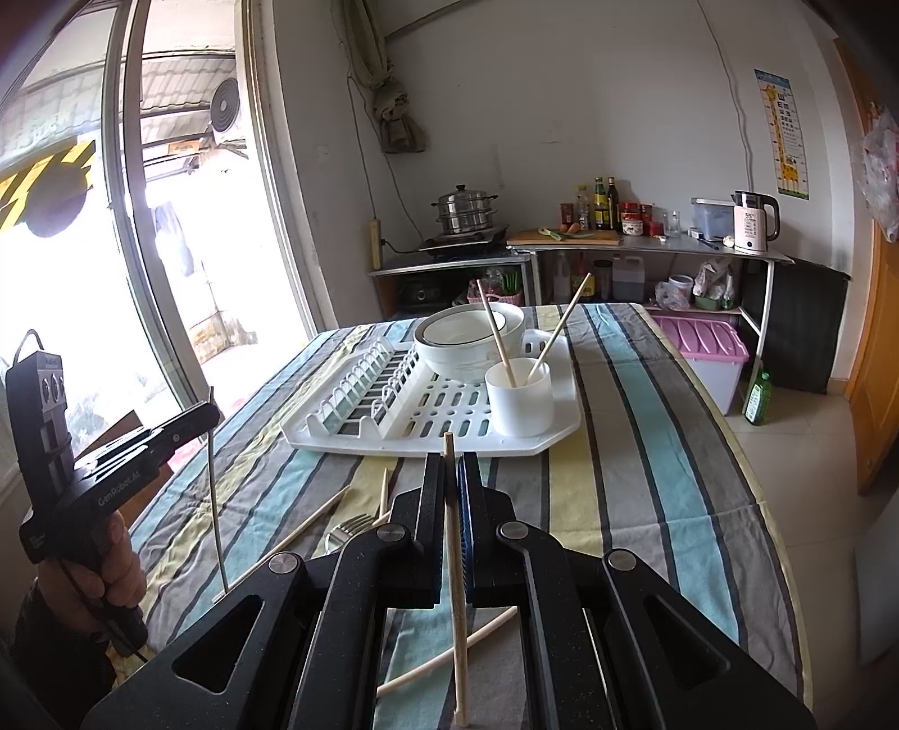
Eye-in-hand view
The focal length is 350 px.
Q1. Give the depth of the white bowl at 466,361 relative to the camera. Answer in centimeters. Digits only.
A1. 42.0

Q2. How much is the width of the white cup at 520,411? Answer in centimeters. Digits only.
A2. 6.3

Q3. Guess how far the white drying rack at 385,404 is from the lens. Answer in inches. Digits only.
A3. 16.7

